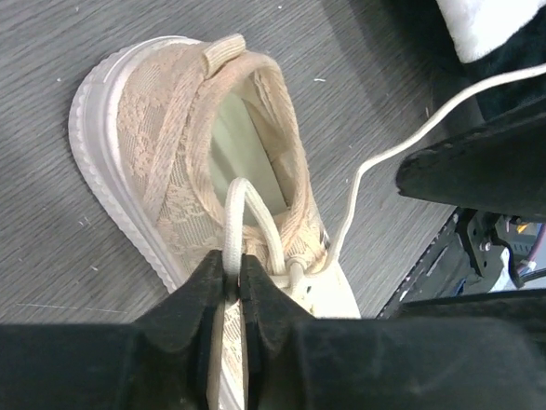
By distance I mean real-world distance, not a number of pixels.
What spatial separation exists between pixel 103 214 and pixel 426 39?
25.7 cm

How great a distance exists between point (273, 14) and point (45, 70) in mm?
134

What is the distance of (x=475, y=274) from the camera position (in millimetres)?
406

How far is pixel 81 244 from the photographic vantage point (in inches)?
6.93

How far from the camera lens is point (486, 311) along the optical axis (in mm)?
85

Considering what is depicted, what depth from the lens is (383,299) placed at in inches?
12.65

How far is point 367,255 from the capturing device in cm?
30.6

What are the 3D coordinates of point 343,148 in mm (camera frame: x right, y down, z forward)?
(48, -39, 283)

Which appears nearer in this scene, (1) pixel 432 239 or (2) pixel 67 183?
(2) pixel 67 183

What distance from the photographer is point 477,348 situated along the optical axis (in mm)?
34

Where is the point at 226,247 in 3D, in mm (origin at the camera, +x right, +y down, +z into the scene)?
(-16, 14, 133)

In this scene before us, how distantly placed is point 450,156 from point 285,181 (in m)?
0.062

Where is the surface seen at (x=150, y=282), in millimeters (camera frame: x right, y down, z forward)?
(-62, 39, 198)

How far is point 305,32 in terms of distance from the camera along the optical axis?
0.254m

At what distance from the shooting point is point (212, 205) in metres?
0.133

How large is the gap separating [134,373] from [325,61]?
0.263 m

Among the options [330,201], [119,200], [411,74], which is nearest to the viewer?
[119,200]

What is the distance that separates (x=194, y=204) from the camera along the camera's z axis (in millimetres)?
135

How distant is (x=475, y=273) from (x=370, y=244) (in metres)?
0.162

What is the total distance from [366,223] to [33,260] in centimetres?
22.0

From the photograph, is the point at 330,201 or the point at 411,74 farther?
the point at 411,74

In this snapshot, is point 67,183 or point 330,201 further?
point 330,201

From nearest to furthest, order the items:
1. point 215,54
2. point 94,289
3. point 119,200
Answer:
1. point 215,54
2. point 119,200
3. point 94,289
